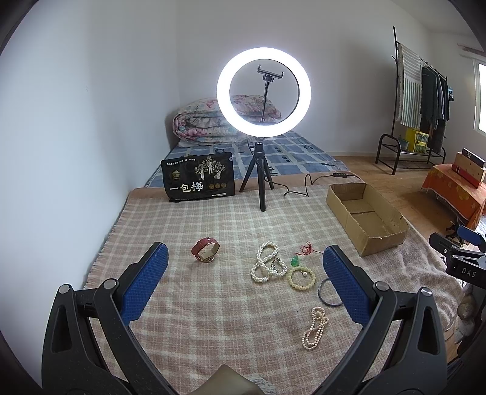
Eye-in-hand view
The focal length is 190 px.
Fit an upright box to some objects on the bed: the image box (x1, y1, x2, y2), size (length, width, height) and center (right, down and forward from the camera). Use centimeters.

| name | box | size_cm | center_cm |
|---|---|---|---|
| red wristwatch | [191, 237, 220, 263] | [6.0, 1.7, 4.9] | [-8.2, 11.7, 39.7] |

